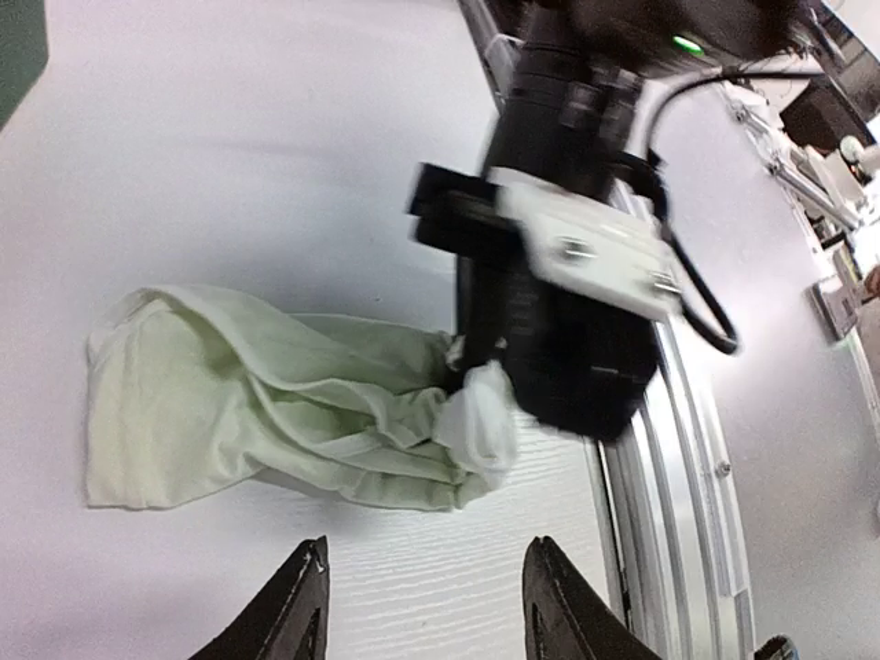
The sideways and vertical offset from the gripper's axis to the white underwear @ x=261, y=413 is 6.8 centimetres left and 2.6 centimetres down.
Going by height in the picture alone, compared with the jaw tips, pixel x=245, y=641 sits lower.
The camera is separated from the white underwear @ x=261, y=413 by 18.5 centimetres.
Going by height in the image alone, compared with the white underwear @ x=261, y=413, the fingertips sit lower.
